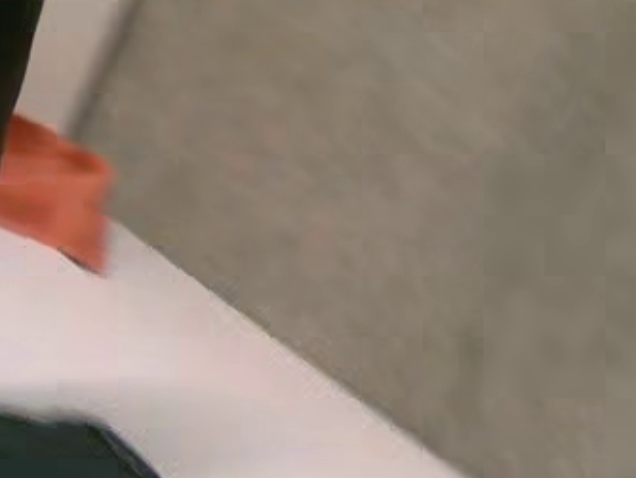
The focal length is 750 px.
(1) I'm wondering how far the surface at (x=31, y=400) is from the surface at (x=549, y=324).
(A) 28.3 centimetres (B) 43.6 centimetres
Solution: (B) 43.6 centimetres
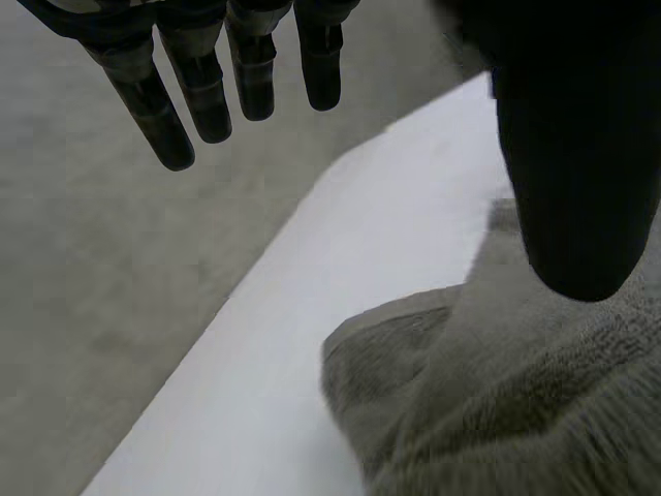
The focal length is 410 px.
(2) I'm wondering how far the surface at (x=208, y=369) is from the surface at (x=64, y=226).
(A) 91.8 centimetres (B) 52.2 centimetres (C) 29.7 centimetres
Solution: (C) 29.7 centimetres
